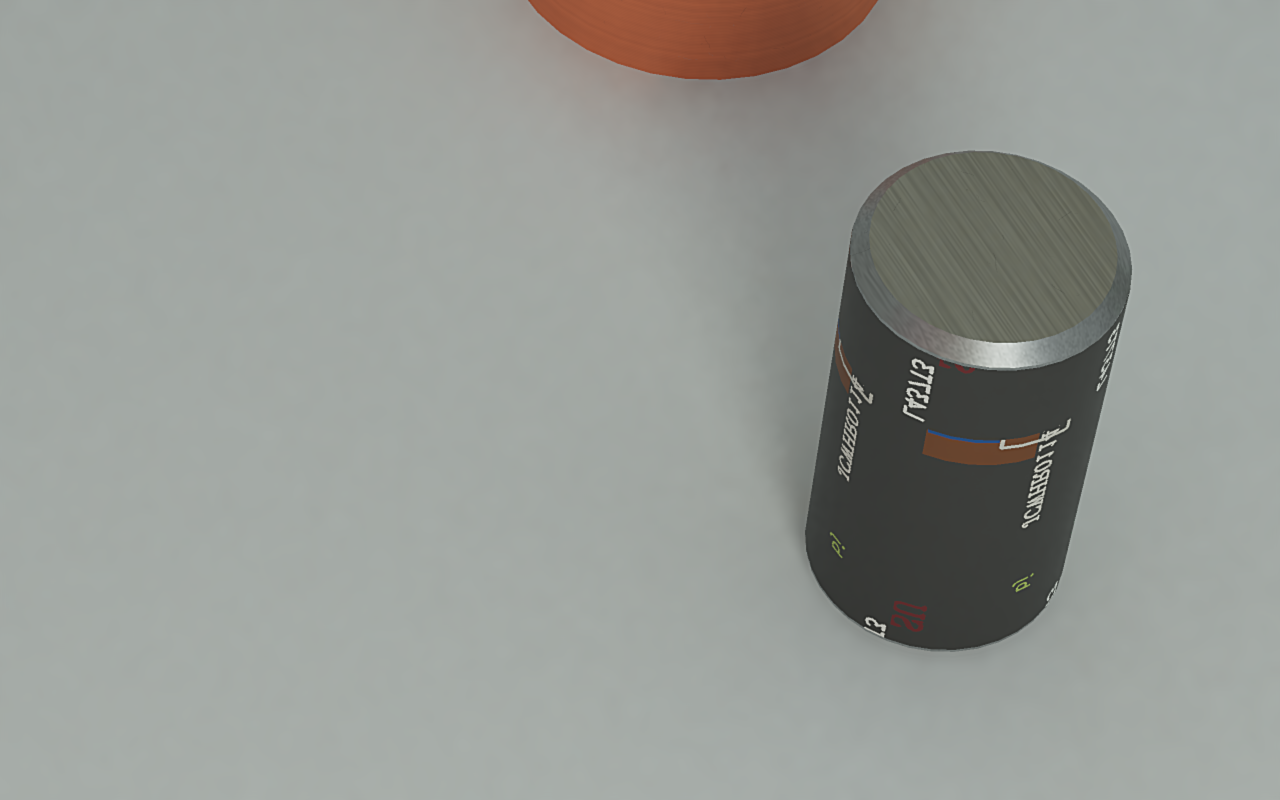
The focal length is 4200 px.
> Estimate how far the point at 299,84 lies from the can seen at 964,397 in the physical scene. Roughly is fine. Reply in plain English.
Looks like 11 in.
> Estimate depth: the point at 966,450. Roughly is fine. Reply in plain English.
Approximately 39 in.
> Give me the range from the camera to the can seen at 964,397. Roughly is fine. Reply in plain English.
38 in, roughly.
